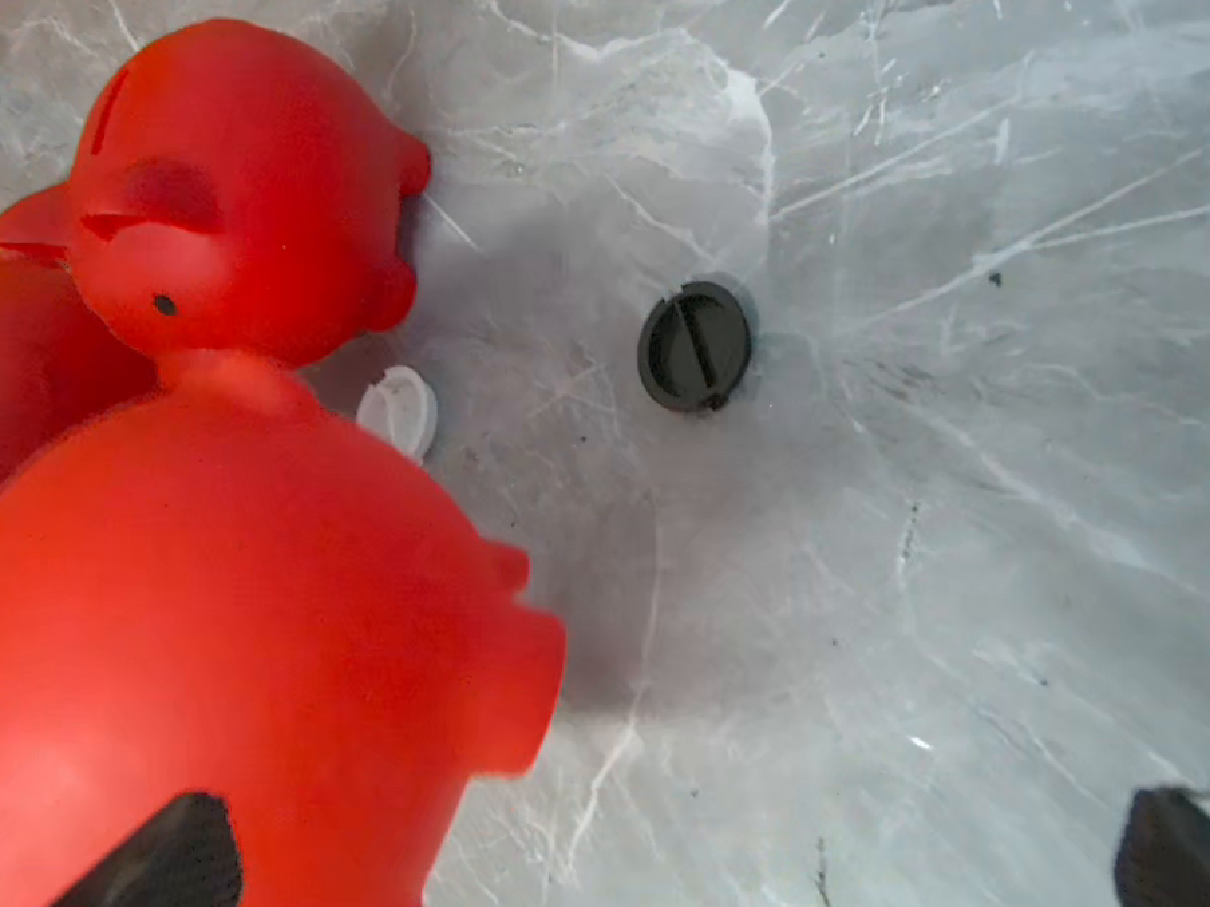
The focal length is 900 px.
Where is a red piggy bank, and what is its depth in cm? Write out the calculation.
Position in the image: (217, 222)
Edges: (137, 347), (352, 79)
Apparent span = √((352 - 137)² + (347 - 79)²) = 344 px
Actual span ≈ 10.7 cm
Distance = focal length × actual span / apparent span = 900 × 10.7 / 344 = 28.0 cm
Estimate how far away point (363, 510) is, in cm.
15.6
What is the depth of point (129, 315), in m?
0.281
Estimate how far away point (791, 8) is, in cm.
27.8
